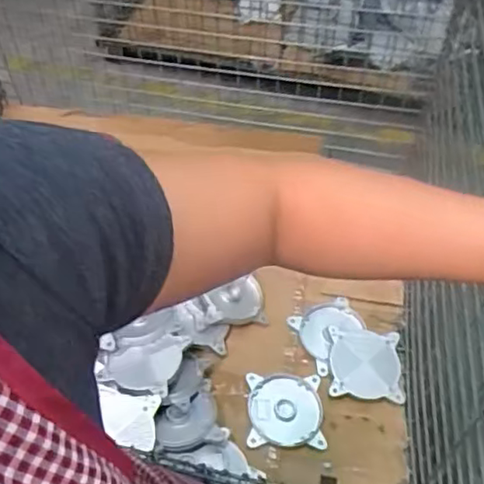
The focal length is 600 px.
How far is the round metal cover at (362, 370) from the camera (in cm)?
118.9
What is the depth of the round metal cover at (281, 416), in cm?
114.2
